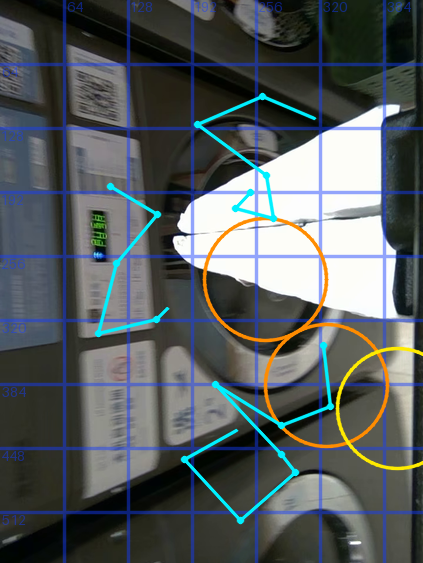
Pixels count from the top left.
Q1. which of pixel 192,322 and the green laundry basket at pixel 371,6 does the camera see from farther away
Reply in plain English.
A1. My answer is the green laundry basket at pixel 371,6.

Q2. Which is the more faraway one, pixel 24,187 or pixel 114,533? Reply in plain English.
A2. Pixel 114,533, I'd say.

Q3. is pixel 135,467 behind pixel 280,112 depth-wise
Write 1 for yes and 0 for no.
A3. 0

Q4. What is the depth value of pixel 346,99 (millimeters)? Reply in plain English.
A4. Looks like 1015 mm.

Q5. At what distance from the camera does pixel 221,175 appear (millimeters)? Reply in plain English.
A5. Roughly 695 mm.

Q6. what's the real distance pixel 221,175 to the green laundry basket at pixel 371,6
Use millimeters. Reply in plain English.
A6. Roughly 777 mm in a straight line.

